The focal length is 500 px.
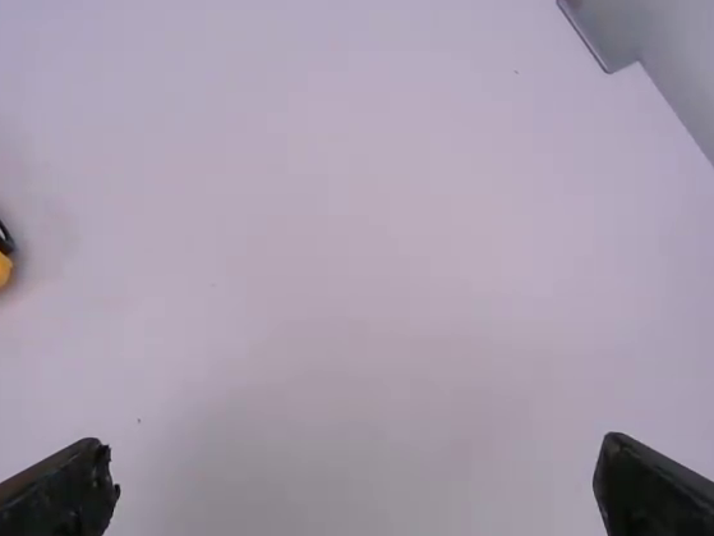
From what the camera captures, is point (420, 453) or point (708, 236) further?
point (708, 236)

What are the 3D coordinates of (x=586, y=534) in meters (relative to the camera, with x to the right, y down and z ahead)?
(0.109, 0.125, 0.232)

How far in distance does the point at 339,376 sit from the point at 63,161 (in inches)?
6.17

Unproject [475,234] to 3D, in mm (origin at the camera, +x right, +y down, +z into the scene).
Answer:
(62, -17, 263)

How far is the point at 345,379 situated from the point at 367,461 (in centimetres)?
3.7

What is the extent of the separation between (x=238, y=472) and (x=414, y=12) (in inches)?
10.41

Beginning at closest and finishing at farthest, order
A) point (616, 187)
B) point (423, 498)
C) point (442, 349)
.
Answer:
1. point (423, 498)
2. point (442, 349)
3. point (616, 187)

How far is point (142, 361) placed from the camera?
0.21 m

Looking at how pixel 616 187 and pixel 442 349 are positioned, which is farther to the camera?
pixel 616 187

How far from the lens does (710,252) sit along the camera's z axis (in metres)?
0.30

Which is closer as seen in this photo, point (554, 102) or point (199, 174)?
point (199, 174)

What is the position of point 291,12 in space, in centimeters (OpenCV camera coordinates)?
(-3.5, -13.9, 27.4)

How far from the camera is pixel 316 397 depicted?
22.0cm

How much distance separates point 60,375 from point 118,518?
2.39 inches

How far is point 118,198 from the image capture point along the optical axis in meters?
0.22

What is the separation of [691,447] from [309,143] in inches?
9.96

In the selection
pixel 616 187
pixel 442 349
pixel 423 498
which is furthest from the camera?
pixel 616 187

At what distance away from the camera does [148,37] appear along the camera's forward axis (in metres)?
0.25

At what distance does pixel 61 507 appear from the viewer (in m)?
0.08

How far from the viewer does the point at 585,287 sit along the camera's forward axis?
0.27 metres

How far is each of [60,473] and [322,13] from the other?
267 millimetres

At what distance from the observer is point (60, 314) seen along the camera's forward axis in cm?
20.4

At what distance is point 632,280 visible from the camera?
0.28 metres
